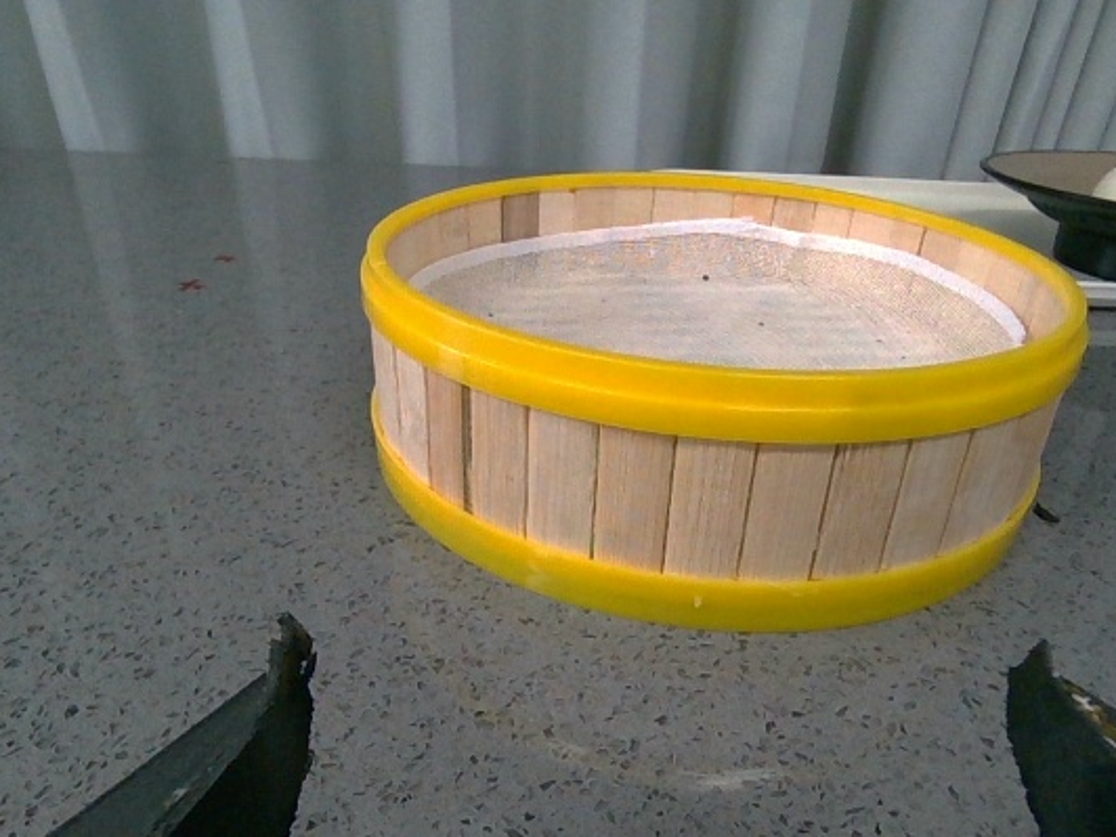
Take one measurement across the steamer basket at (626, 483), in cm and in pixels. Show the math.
Actual size ≈ 17.5 cm
Opposite edges: (377, 368), (1044, 435)
Size in pixels = √((1044 - 377)² + (435 - 368)²) = 670 px
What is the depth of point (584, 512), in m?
0.197
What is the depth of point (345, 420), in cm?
29.3
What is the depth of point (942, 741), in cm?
17.8
